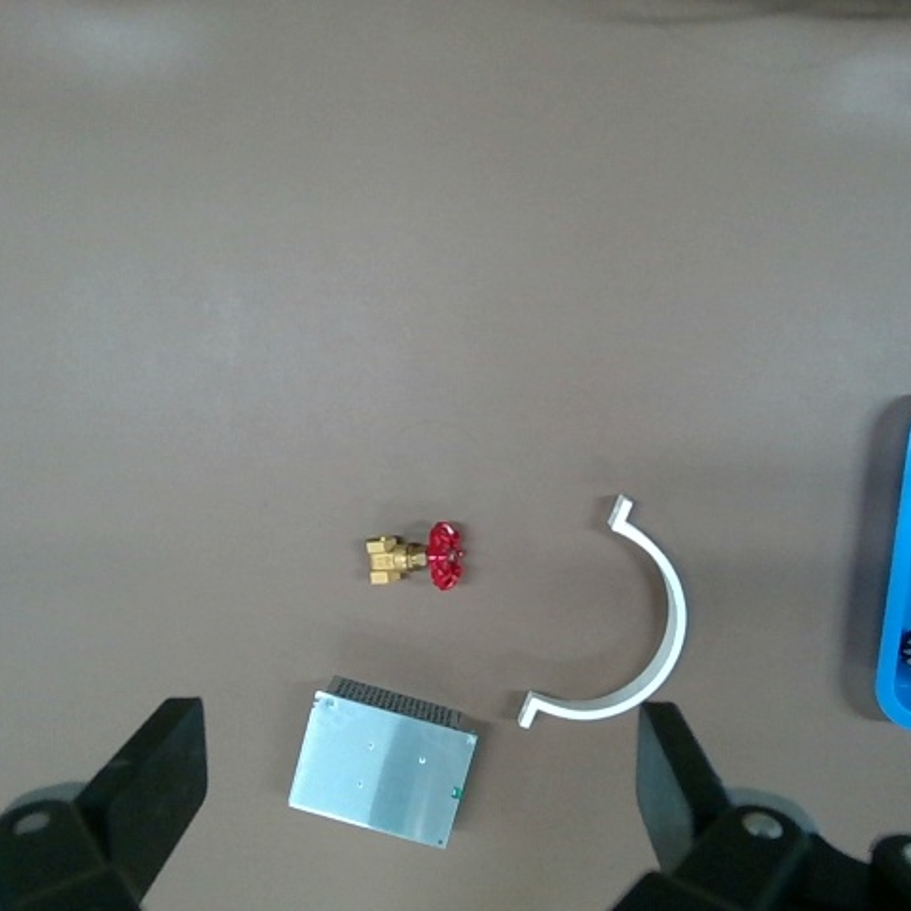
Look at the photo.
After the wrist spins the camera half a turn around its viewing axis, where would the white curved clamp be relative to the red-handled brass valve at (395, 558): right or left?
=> Left.
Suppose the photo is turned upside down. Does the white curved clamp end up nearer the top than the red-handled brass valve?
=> Yes.
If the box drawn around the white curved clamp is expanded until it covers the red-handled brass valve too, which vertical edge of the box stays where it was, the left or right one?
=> Right.
